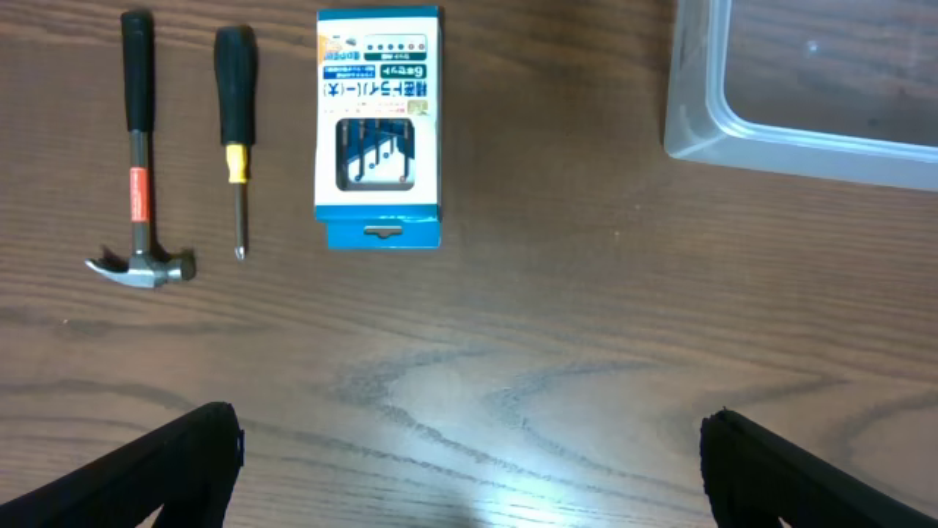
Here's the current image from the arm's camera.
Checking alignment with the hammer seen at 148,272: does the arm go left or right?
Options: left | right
left
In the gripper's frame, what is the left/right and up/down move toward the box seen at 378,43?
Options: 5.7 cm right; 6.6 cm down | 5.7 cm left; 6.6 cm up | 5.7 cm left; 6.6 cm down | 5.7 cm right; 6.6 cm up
5.7 cm left; 6.6 cm up
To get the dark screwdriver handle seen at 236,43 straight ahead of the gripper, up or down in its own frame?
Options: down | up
up
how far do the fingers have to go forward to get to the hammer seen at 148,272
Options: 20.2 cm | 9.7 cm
20.2 cm
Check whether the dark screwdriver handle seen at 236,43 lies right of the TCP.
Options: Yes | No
No
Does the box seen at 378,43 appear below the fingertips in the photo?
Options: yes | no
no
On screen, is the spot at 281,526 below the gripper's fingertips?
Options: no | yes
yes
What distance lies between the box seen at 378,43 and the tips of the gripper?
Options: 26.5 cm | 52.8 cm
26.5 cm
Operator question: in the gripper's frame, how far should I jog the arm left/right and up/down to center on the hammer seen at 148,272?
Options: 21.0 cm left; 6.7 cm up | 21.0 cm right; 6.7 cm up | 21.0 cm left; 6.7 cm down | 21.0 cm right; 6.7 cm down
21.0 cm left; 6.7 cm down
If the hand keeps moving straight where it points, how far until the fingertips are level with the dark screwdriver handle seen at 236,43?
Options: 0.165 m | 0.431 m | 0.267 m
0.267 m
